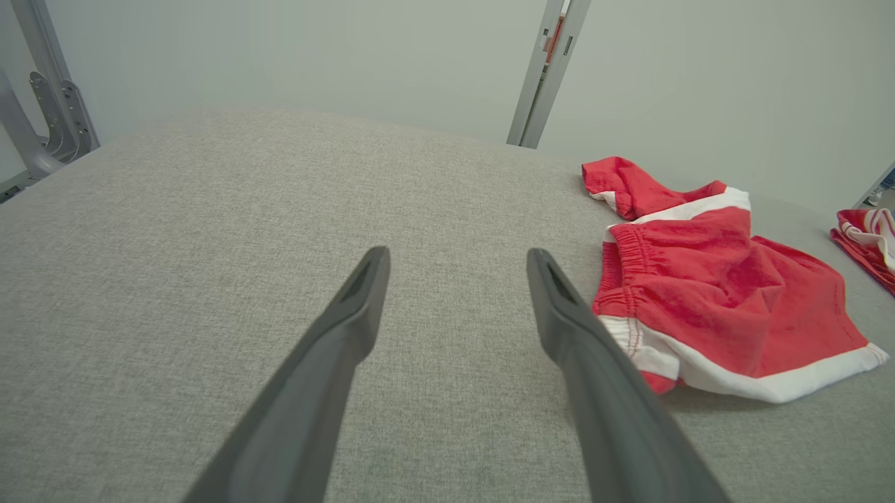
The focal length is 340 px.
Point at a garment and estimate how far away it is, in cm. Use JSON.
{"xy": [706, 293], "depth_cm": 19.9}
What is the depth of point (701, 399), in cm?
20.6
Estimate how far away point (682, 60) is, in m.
0.697
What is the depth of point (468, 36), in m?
0.670
